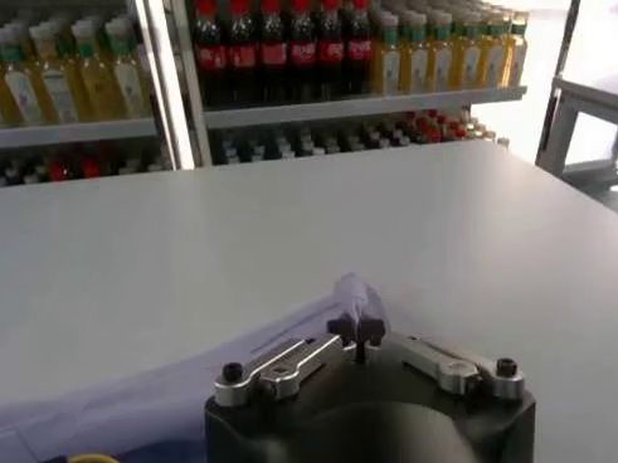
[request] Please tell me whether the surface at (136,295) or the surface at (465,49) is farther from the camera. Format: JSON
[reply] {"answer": "surface at (465,49)"}
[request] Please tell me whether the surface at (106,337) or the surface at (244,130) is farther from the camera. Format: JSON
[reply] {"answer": "surface at (244,130)"}
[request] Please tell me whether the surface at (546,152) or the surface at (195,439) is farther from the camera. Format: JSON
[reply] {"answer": "surface at (546,152)"}
